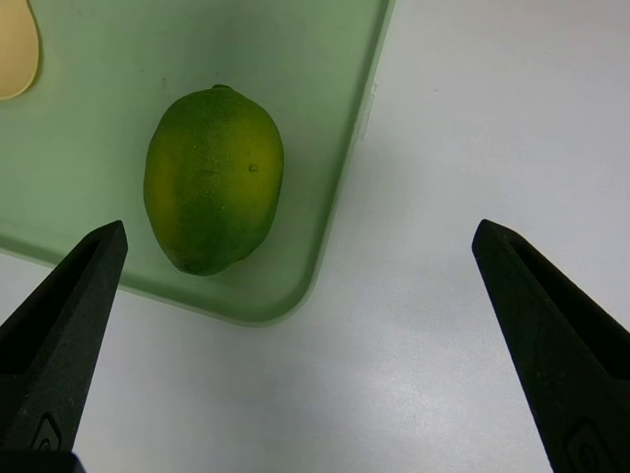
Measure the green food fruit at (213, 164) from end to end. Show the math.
Real size: about 8.2 cm
Edge pixels: (204, 275), (221, 86)
Apparent size = sqrt((221 - 204)^2 + (275 - 86)^2) = 190 px
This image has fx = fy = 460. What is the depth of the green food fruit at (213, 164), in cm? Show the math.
Depth = focal length * real size / apparent size = 460 * 8.2 / 190 = 19.9 cm
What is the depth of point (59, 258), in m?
0.261
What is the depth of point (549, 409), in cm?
8.3
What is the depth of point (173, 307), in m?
0.255
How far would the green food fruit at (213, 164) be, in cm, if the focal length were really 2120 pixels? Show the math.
Depth = focal length * real size / apparent size = 2120 * 8.2 / 190 = 91.5 cm
